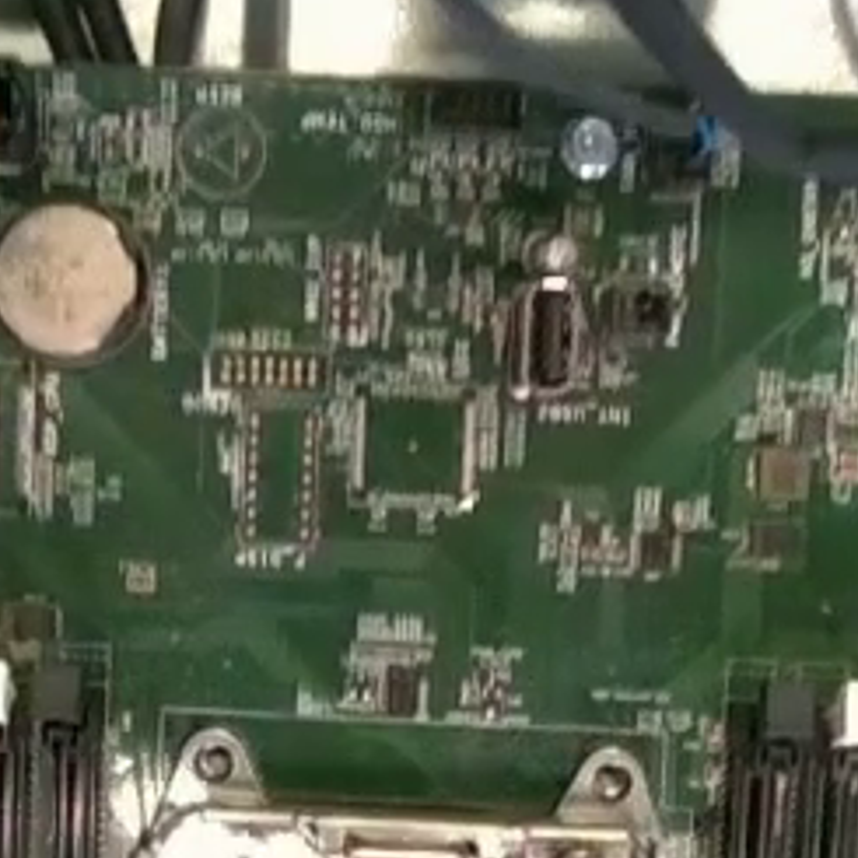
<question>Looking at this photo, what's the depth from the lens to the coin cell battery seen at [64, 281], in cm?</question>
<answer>18.7</answer>
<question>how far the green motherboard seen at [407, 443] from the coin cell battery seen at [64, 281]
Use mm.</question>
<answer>52</answer>
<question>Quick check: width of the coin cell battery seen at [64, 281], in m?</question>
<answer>0.020</answer>
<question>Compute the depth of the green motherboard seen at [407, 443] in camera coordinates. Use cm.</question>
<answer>19.4</answer>
